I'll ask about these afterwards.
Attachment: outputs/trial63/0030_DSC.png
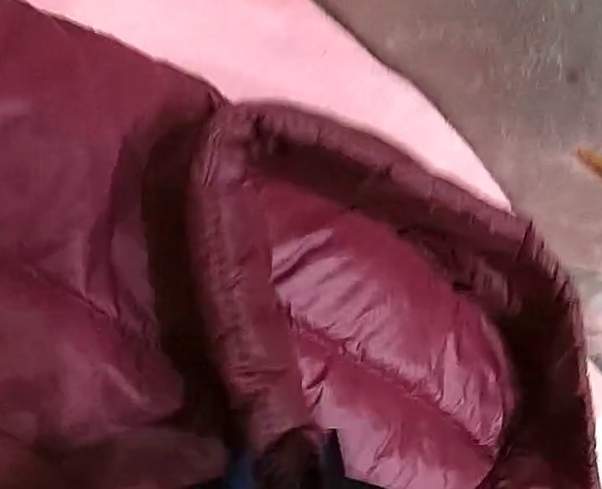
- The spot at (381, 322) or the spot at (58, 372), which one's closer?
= spot at (58, 372)
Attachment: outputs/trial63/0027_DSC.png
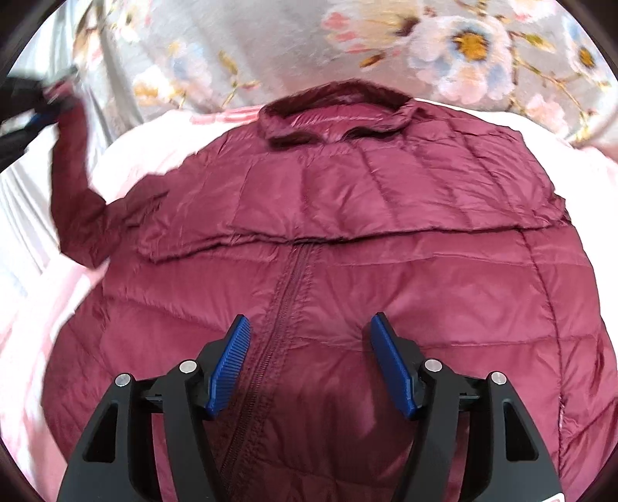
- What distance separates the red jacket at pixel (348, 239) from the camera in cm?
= 17.8
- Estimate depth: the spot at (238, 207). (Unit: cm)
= 22.9
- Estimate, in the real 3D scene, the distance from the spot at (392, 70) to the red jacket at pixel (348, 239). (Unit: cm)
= 38.3
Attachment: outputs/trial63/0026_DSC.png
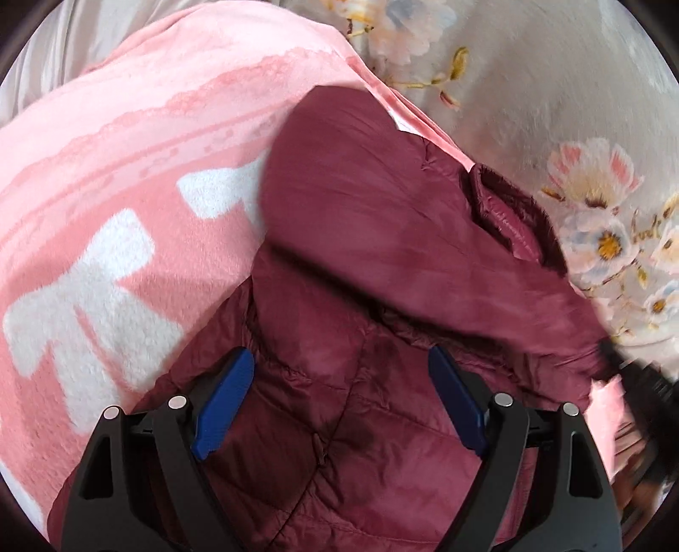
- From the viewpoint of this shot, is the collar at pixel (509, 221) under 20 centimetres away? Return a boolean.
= false
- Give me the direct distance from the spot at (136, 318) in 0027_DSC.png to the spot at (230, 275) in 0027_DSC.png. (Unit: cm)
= 10.3
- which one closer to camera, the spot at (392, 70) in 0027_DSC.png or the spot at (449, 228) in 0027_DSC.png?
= spot at (449, 228) in 0027_DSC.png
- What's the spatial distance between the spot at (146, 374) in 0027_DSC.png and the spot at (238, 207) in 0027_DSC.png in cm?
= 17.6
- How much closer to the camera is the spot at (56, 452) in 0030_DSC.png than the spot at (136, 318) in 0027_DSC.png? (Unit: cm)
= 6.6
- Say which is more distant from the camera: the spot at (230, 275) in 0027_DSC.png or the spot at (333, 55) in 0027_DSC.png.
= spot at (333, 55) in 0027_DSC.png
